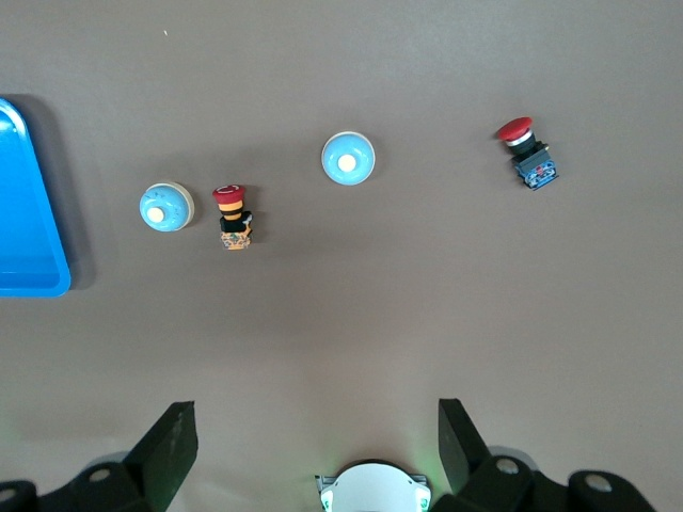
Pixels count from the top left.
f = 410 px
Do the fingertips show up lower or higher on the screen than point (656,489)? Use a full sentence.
The fingertips are higher in the image.
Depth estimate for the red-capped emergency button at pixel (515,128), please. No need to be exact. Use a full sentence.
The red-capped emergency button at pixel (515,128) has a depth from the camera of 45 centimeters.
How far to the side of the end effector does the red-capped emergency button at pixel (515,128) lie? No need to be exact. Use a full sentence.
Lining my fingers up with the red-capped emergency button at pixel (515,128) takes a sideways move of 20 centimeters to the right.
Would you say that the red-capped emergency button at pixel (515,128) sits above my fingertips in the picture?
Yes.
